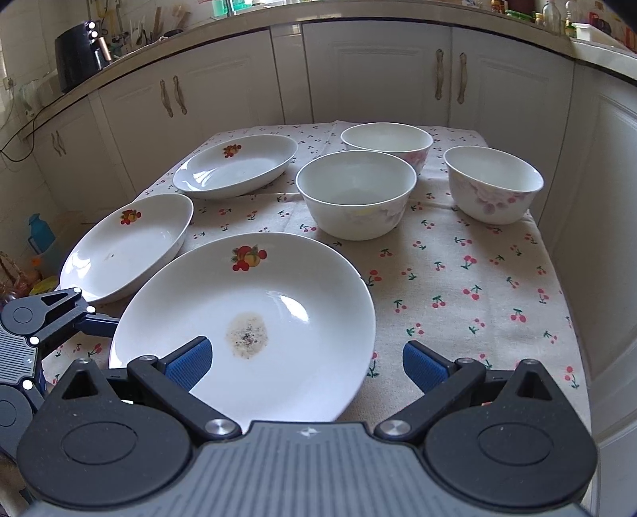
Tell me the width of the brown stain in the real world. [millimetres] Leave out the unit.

28

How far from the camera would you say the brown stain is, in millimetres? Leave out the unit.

210

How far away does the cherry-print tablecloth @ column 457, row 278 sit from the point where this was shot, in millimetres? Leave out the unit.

217

